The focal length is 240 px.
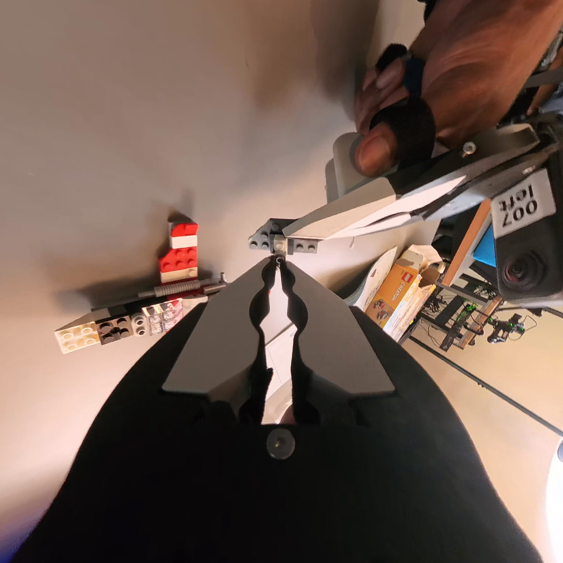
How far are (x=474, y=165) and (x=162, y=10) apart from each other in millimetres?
163

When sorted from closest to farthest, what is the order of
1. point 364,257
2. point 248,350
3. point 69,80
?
1. point 248,350
2. point 69,80
3. point 364,257

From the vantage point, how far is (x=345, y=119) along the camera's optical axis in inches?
7.91

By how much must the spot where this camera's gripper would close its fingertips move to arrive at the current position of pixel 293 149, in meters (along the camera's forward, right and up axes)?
(0.030, 0.011, 0.087)

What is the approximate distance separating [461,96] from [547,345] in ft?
13.918

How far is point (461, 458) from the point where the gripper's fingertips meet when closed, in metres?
0.121

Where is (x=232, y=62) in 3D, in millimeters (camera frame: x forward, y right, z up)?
(131, -27, 121)

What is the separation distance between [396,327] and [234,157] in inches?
18.72

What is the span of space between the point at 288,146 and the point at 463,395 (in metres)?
3.386

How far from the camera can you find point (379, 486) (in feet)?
0.148

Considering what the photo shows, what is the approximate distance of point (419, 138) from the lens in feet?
0.409

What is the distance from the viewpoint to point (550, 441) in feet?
7.258

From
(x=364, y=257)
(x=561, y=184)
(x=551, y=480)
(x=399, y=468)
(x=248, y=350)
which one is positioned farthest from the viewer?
(x=551, y=480)

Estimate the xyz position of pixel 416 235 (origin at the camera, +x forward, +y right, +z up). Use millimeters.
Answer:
(447, 256, 87)

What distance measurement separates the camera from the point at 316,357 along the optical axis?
7.4cm

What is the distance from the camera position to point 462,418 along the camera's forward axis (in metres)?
2.417

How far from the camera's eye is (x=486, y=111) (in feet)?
0.434

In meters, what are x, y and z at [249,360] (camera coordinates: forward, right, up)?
(0.072, -0.010, -0.024)

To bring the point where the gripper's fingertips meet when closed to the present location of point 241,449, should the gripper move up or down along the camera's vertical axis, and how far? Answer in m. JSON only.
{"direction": "down", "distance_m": 0.050}

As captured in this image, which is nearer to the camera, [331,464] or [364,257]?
[331,464]

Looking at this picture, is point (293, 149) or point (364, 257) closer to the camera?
point (293, 149)

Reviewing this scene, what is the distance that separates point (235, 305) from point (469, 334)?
3.194 meters

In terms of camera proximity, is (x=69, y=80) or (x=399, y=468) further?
(x=69, y=80)

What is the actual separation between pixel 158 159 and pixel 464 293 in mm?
2880

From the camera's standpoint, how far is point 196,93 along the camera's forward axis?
0.127m

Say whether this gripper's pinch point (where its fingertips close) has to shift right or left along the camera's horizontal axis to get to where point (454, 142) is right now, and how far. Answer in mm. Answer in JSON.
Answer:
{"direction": "right", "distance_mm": 105}

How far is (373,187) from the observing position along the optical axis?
0.129 m
